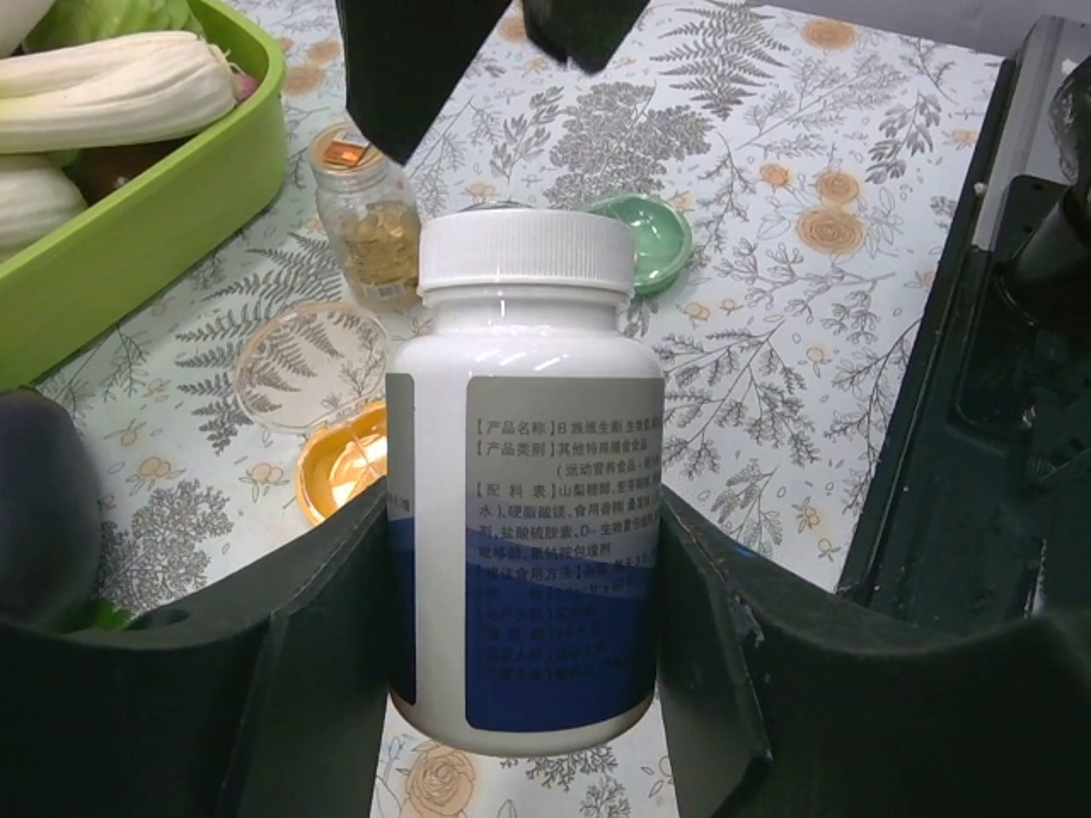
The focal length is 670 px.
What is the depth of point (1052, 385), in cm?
33.3
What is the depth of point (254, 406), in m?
0.357
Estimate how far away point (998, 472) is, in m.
0.319
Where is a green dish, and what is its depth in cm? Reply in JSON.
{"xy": [660, 229], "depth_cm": 39.1}
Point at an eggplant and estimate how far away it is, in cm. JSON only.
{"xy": [51, 524], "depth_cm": 27.1}
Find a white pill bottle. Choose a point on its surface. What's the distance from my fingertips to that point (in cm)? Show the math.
Where the fingertips would meet: at (525, 496), depth ~ 14.9 cm
White pill bottle: at (524, 409), depth ~ 9.7 cm
Ahead = object depth - fingertip depth = 9.7 - 14.9 = -5.2 cm
Right of the fingertips ~ 0.0 cm
Down from the fingertips ~ -1.9 cm
Total distance = sqrt(ahead**2 + right**2 + down**2) = sqrt((-5.2)**2 + 0.0**2 + (-1.9)**2) = 5.5 cm
